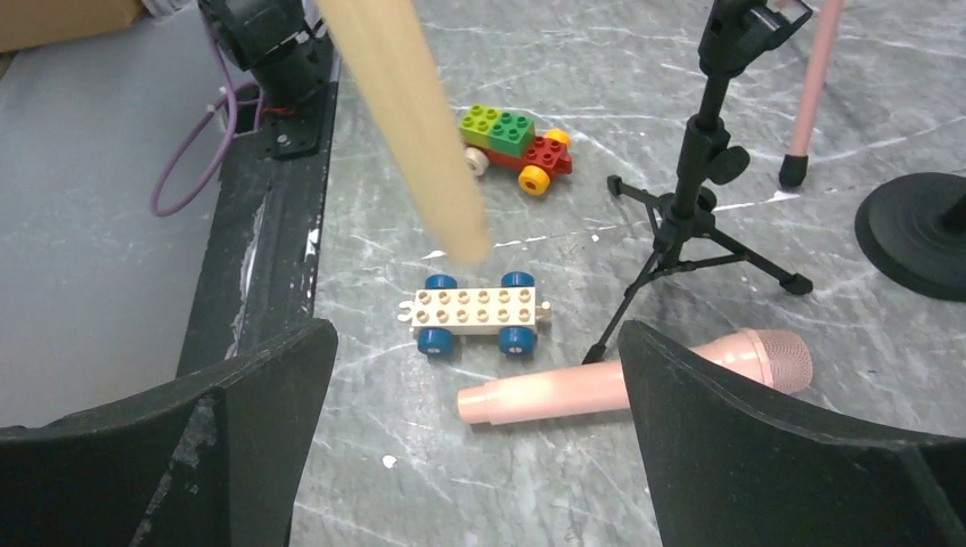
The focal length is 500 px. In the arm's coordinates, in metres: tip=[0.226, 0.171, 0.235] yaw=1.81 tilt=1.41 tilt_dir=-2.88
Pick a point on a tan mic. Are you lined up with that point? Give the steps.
Tan mic: pixel (762, 353)
Going straight down, the gripper lands at: (537, 465)
Error right in the image ≈ 0.149 m
Error up in the image ≈ 0.054 m
Image right, in the arm's axes = (cos(yaw), sin(yaw)) = (cos(1.81), sin(1.81)) = (-0.237, 0.972)
Image up, in the arm's axes = (-sin(yaw), cos(yaw)) = (-0.972, -0.237)
Move = error right × image right + error up × image up = 0.149 × (-0.237, 0.972) + 0.054 × (-0.972, -0.237) = (-0.088, 0.132) m
Goal = tip + move = (0.226, 0.171) + (-0.088, 0.132) = (0.138, 0.303) m
Length of the move = √((-0.088)² + 0.132²) = 0.159 m
Lined up (within 0.02 m)? 0.159 ≥ 0.02, so no
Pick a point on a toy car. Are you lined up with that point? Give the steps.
Toy car: pixel (451, 312)
Going straight down, the gripper lands at: (537, 465)
Error right in the image ≈ -0.059 m
Error up in the image ≈ 0.108 m
Image right, in the arm's axes = (cos(yaw), sin(yaw)) = (cos(1.81), sin(1.81)) = (-0.237, 0.972)
Image up, in the arm's axes = (-sin(yaw), cos(yaw)) = (-0.972, -0.237)
Move = error right × image right + error up × image up = -0.059 × (-0.237, 0.972) + 0.108 × (-0.972, -0.237) = (-0.091, -0.083) m
Goal = tip + move = (0.226, 0.171) + (-0.091, -0.083) = (0.135, 0.088) m
Length of the move = √((-0.091)² + (-0.083)²) = 0.123 m
Lined up (within 0.02 m)? 0.123 ≥ 0.02, so no
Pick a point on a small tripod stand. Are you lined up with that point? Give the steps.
Small tripod stand: pixel (750, 29)
Going straight down, the gripper lands at: (537, 465)
Error right in the image ≈ 0.111 m
Error up in the image ≈ 0.124 m
Image right, in the arm's axes = (cos(yaw), sin(yaw)) = (cos(1.81), sin(1.81)) = (-0.237, 0.972)
Image up, in the arm's axes = (-sin(yaw), cos(yaw)) = (-0.972, -0.237)
Move = error right × image right + error up × image up = 0.111 × (-0.237, 0.972) + 0.124 × (-0.972, -0.237) = (-0.147, 0.079) m
Goal = tip + move = (0.226, 0.171) + (-0.147, 0.079) = (0.079, 0.250) m
Length of the move = √((-0.147)² + 0.079²) = 0.167 m
Lined up (within 0.02 m)? 0.167 ≥ 0.02, so no
